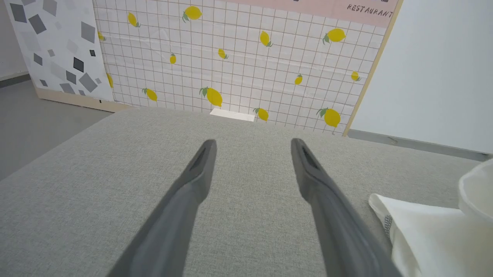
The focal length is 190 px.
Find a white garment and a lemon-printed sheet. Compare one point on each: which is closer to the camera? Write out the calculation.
White garment: at (442, 241), depth ≈ 22.2 cm
Lemon-printed sheet: at (271, 64), depth ≈ 85.4 cm
Comparison: 22.2 < 85.4
Answer: white garment
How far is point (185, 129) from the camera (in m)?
0.394
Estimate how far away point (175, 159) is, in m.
0.307
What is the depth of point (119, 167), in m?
0.280
